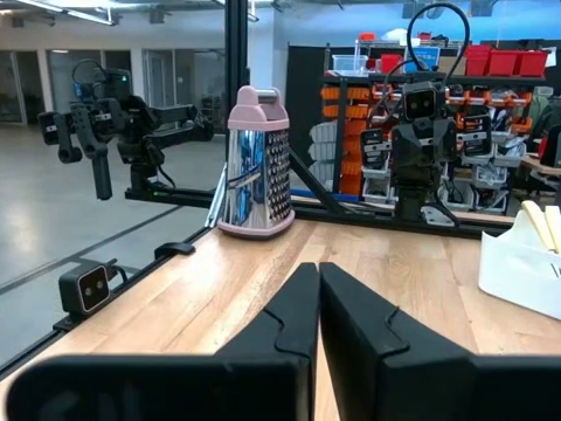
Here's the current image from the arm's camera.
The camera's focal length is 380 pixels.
The camera depth at the spot at [288, 268] is 0.56 m.
The camera depth at the spot at [299, 107] is 3.76 m.
The camera depth at the spot at [7, 85] is 5.10 m.
The camera depth at the spot at [40, 221] is 3.09 m.
The camera depth at the spot at [473, 179] is 2.17 m.
The camera depth at the spot at [47, 46] is 4.97 m.
